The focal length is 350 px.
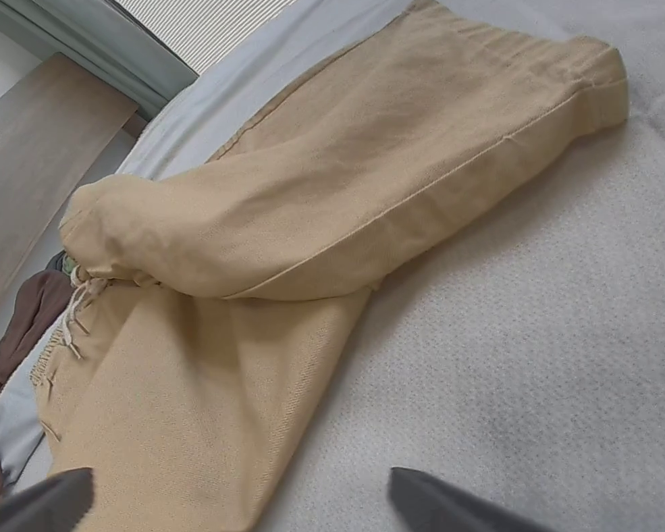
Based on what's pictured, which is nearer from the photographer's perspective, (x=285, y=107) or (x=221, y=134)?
(x=285, y=107)

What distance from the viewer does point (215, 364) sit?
0.483ft

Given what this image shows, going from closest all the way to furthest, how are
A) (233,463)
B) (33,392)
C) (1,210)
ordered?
(233,463) < (33,392) < (1,210)

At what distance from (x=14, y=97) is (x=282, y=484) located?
1338 millimetres

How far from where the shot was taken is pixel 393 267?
4.77 inches

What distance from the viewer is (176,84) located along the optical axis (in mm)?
1099

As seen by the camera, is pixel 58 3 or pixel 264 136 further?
pixel 58 3

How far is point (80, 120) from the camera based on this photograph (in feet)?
3.11

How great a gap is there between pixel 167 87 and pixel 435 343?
1.34 m

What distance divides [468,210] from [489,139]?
23 mm

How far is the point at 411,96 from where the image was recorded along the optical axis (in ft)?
0.51

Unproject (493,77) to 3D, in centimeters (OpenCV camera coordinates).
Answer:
(8.1, -8.9, 15.8)

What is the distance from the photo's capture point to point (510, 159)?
0.351 ft

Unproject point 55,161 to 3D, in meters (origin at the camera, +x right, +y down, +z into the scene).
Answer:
(-0.836, -0.351, 0.847)

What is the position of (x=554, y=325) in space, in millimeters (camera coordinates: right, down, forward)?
(62, 15, 92)

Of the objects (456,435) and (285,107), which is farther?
(285,107)

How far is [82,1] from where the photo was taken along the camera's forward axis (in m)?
0.80

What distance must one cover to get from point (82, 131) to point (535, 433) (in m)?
1.33

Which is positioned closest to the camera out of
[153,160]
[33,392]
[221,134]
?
[33,392]

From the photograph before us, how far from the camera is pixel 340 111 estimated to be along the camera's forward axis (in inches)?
6.26

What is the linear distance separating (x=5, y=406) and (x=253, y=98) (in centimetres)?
48.0

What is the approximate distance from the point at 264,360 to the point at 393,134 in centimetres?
10.6

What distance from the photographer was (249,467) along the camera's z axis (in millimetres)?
107
